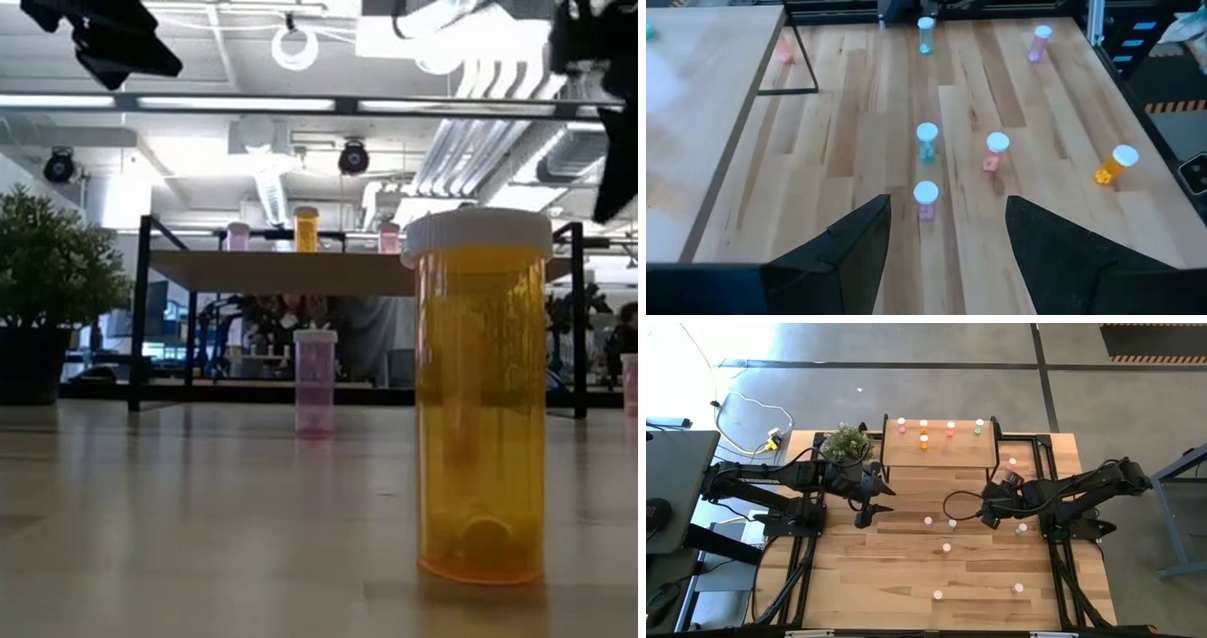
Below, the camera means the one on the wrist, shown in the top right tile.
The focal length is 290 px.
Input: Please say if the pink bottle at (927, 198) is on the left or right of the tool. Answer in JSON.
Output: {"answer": "left"}
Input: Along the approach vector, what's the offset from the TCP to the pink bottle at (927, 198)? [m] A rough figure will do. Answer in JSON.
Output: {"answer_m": 0.18}
